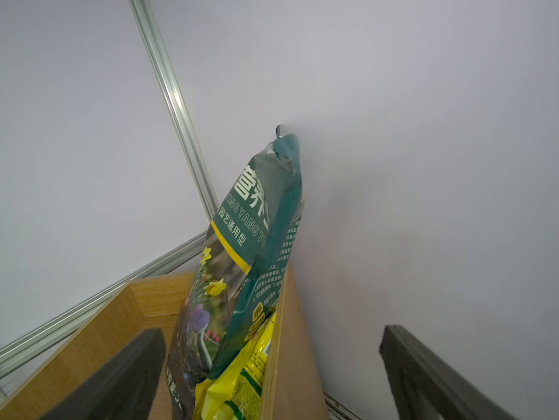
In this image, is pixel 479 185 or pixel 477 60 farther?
pixel 479 185

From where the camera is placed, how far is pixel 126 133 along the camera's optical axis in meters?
0.478

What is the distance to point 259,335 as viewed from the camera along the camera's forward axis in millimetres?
238

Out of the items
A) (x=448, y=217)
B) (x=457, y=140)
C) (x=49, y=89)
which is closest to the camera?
(x=457, y=140)

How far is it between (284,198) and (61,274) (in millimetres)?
483

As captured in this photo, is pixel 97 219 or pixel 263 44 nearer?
pixel 263 44

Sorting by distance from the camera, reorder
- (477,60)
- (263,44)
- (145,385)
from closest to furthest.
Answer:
(145,385), (477,60), (263,44)

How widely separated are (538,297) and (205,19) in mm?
581

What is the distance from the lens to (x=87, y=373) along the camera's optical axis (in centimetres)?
33.6

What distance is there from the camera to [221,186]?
0.567 metres

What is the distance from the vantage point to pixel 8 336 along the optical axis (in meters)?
0.373

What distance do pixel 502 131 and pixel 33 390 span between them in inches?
22.54

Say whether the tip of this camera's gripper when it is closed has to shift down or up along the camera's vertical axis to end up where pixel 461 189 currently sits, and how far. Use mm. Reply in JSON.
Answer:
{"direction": "up", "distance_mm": 70}

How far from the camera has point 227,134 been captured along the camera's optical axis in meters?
0.482

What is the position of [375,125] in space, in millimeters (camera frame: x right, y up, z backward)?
(116, 97, -291)

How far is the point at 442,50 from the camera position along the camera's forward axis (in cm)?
22.8

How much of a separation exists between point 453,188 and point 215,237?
0.273 m

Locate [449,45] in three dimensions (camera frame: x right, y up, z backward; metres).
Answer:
(0.158, 0.143, -0.223)

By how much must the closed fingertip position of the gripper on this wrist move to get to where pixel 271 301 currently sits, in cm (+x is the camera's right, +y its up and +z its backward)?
(-0.5, -4.2, -15.7)

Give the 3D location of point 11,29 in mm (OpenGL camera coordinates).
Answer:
(-433, 270, -355)

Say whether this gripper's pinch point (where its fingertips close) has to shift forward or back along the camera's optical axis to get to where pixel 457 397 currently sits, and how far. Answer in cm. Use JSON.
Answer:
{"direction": "back", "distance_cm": 3.3}

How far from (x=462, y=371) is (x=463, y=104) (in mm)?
325

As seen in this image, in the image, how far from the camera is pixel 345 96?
301 mm

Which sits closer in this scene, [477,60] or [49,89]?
[477,60]

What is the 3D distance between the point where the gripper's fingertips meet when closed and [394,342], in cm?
4.7

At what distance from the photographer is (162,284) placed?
437 millimetres

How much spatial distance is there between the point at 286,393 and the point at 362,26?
1.201ft
